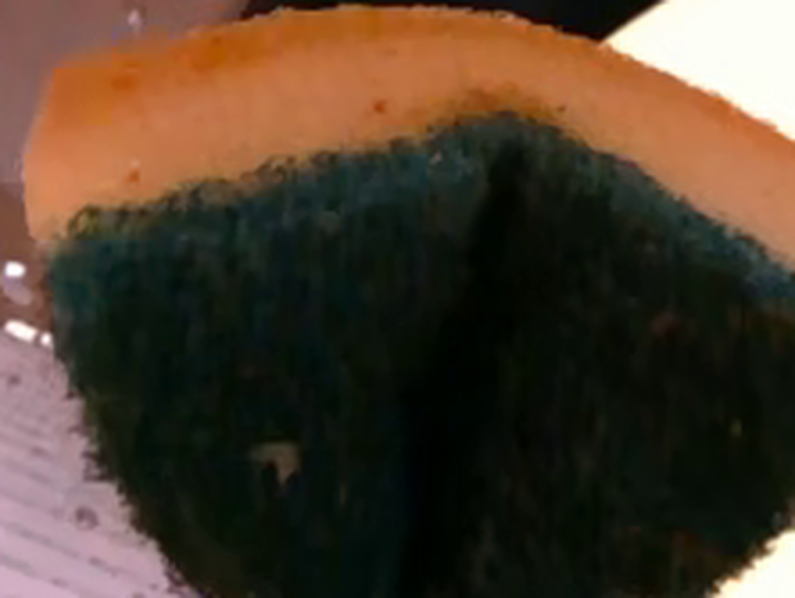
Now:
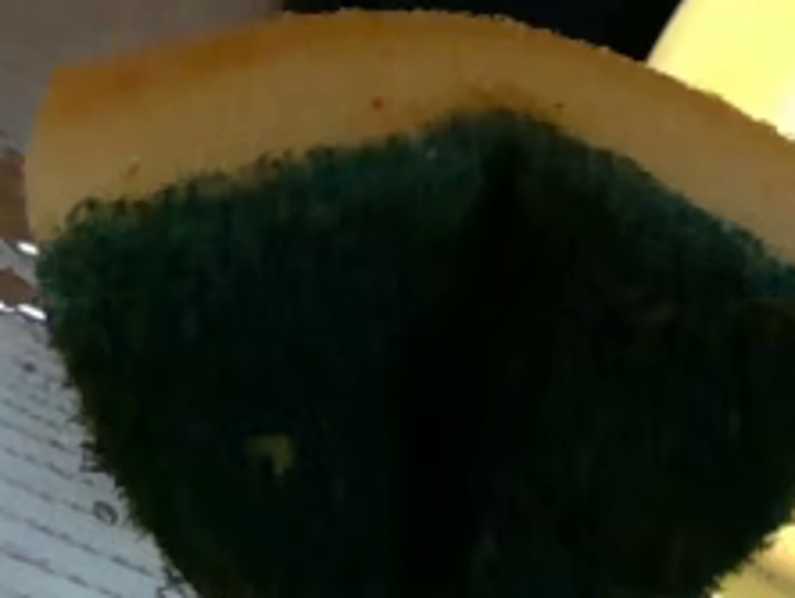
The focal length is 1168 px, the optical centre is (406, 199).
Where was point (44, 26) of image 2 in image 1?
[31, 62]
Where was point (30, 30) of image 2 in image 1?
[18, 66]
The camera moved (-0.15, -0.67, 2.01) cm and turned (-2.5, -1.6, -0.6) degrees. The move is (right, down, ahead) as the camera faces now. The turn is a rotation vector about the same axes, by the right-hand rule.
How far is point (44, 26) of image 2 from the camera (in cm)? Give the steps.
Match in image 1: (31, 62)
Lens distortion: small
With the camera's turn undone = (31, 62) rotated by (2.5, 1.6, 0.6) degrees = (66, 8)
Disparity in x = 66 - 44 = 22 px
Pixels from centre = 66 - 406 = -340 px
Depth = (focal length * move right - pixels from centre * move ahead) / disparity = (1168 * (-0.15) - (-340) * 2.01) / 22 = (-175.2 - (-683.4)) / 22 = 508.2 / 22 = 23.1 cm
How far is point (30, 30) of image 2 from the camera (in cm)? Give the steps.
Match in image 1: (18, 66)
Lens distortion: small
With the camera's turn undone = (18, 66) rotated by (2.5, 1.6, 0.6) degrees = (53, 12)
Disparity in x = 53 - 30 = 23 px
Pixels from centre = 53 - 406 = -353 px
Depth = (focal length * move right - pixels from centre * move ahead) / disparity = (1168 * (-0.15) - (-353) * 2.01) / 23 = (-175.2 - (-709.53)) / 23 = 534.33 / 23 = 23.2 cm
